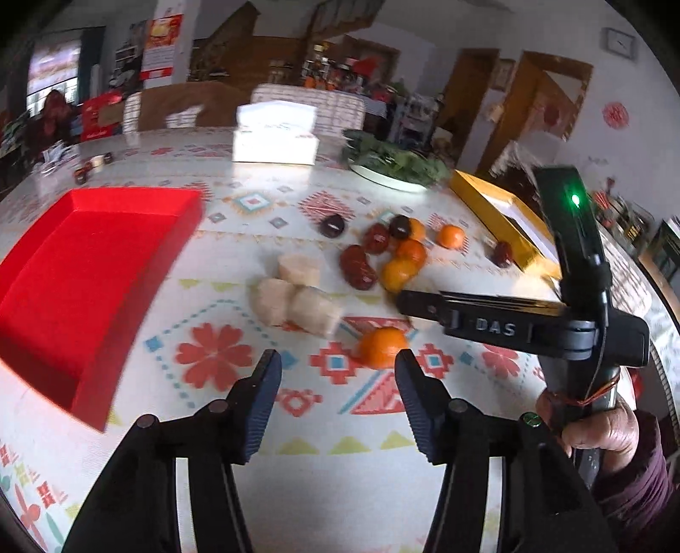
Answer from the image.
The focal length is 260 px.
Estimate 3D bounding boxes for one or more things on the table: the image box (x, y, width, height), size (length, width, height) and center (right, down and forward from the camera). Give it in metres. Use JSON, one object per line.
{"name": "beige cylindrical food piece", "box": [288, 287, 55, 51], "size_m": [0.035, 0.020, 0.026], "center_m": [-0.018, 0.027, 0.180]}
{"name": "beige cylindrical food piece", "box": [253, 278, 42, 48], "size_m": [0.028, 0.027, 0.019], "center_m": [-0.050, 0.018, 0.184]}

